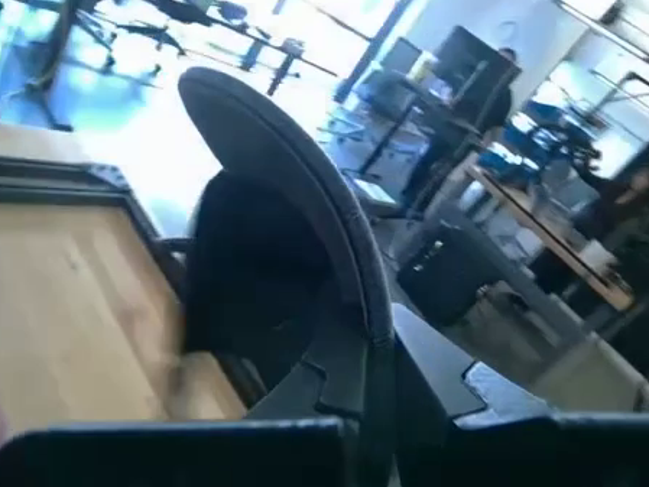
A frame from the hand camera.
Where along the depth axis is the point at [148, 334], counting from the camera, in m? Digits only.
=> 0.576
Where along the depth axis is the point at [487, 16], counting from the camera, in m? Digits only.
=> 3.373
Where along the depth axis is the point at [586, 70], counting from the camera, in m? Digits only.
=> 3.244
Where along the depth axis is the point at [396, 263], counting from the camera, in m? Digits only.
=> 2.935
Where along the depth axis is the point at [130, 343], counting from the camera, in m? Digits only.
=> 0.552
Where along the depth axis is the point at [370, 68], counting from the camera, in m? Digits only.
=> 3.610
